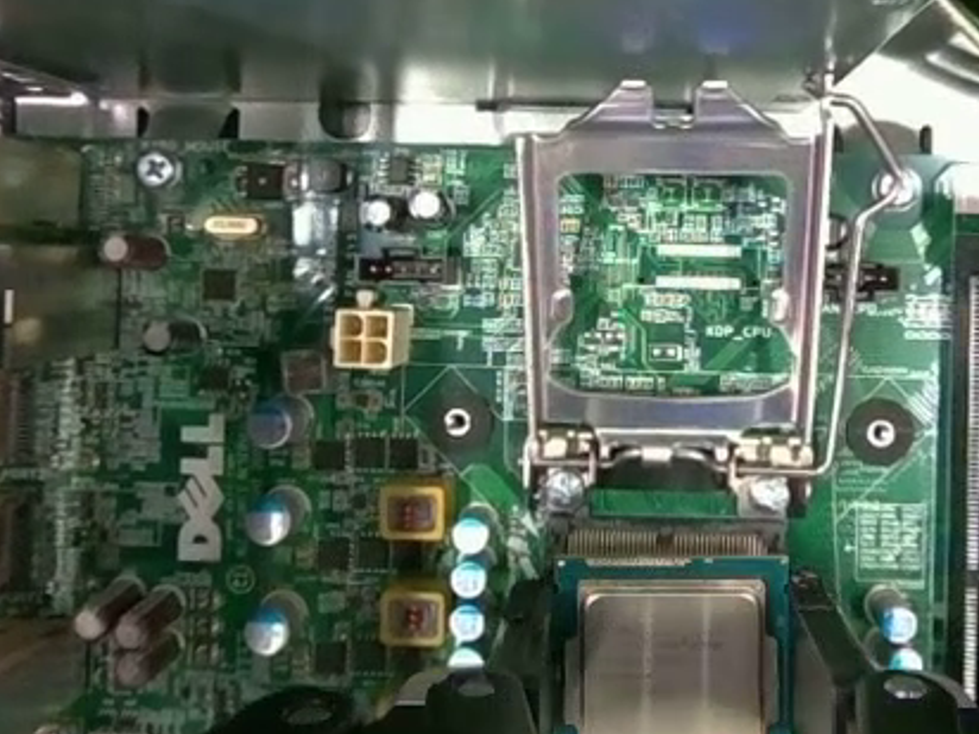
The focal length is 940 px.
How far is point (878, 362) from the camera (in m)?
0.168
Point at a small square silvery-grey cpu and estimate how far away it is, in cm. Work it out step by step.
Position in the image: (673, 678)
Opposite edges: (578, 681), (773, 681)
Size in the image = 773 - 578 = 195 px
Physical size: about 3.1 cm
Distance from the camera = focal length * physical size / size in the image = 940 * 3.1 / 195 = 14.9 cm
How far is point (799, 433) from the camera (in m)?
0.163
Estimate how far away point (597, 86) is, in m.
0.156
